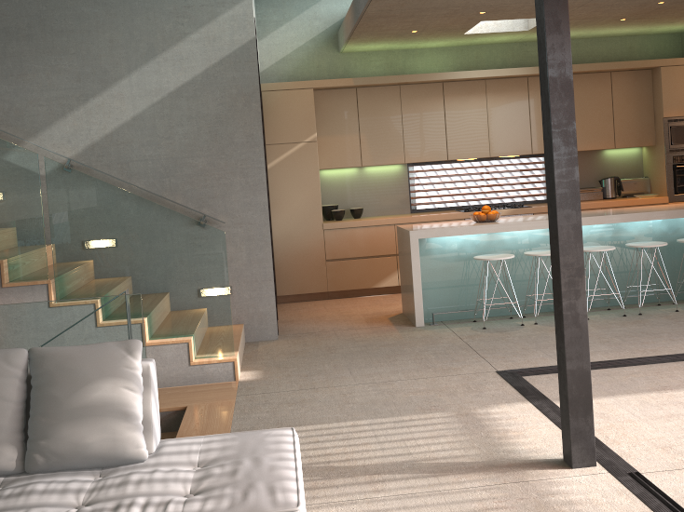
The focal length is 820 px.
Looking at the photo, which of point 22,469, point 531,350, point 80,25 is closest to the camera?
point 22,469

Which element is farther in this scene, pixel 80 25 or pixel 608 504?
pixel 80 25

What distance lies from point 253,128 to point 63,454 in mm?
4536

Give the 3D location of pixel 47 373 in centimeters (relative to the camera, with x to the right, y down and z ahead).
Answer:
(-120, 48, 341)

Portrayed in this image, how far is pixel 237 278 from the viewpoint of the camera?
7546mm

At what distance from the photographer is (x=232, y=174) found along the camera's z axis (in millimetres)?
7449

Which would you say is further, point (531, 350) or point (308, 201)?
point (308, 201)

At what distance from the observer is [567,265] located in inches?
155

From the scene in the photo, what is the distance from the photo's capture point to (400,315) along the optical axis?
8.40m

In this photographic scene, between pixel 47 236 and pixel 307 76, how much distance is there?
4.01m

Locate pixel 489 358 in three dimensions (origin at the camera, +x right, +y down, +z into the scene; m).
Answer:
(1.12, 0.78, 6.31)

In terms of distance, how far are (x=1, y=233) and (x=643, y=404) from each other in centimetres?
455

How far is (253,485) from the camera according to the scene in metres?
3.01

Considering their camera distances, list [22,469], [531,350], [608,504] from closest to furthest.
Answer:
[22,469], [608,504], [531,350]

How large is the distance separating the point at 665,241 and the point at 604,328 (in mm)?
1515

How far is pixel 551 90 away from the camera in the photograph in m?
3.83

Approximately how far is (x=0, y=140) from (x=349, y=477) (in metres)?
3.67

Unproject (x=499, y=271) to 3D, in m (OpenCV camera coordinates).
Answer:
(1.43, 0.14, 7.46)

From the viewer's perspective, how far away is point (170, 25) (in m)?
7.27

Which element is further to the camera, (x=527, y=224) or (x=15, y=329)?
(x=527, y=224)

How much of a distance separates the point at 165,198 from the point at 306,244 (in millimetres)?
2610

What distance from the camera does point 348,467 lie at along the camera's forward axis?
14.0 feet

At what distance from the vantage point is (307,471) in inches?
168
